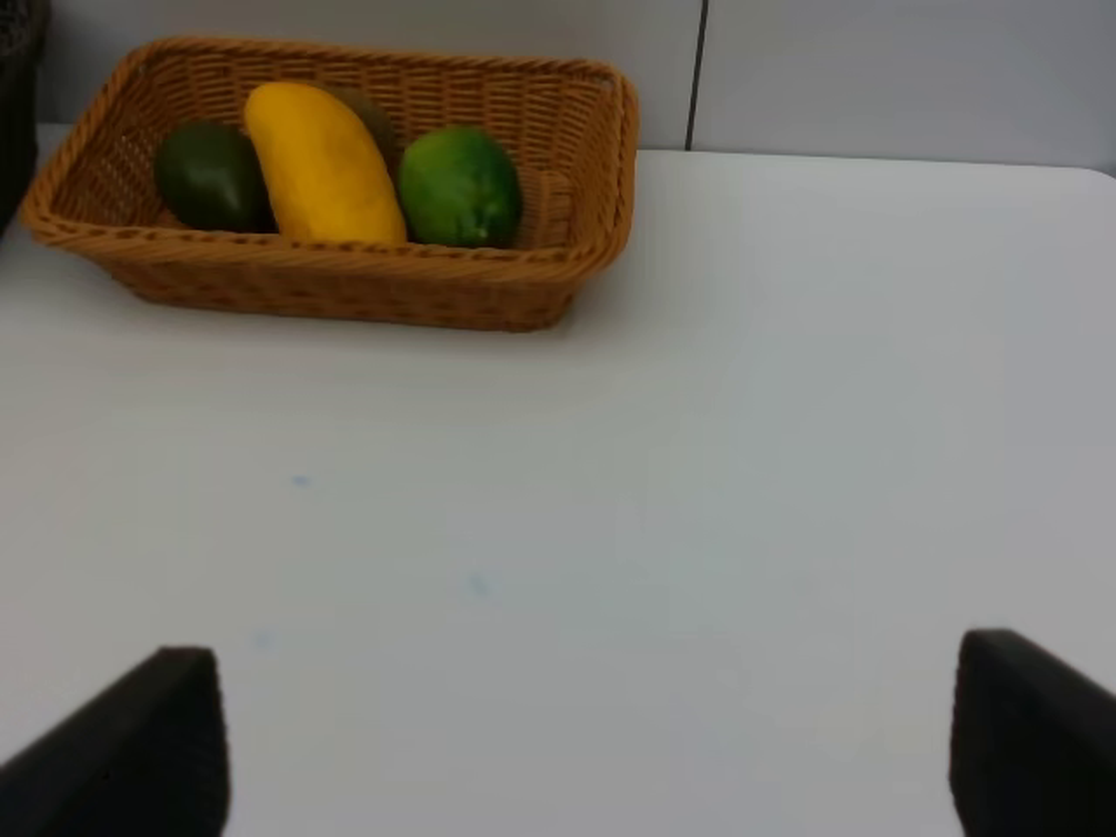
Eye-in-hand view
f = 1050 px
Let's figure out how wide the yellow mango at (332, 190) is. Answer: about 2.3 inches
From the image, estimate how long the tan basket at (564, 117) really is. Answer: about 11.1 inches
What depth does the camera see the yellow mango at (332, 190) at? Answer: about 20.3 inches
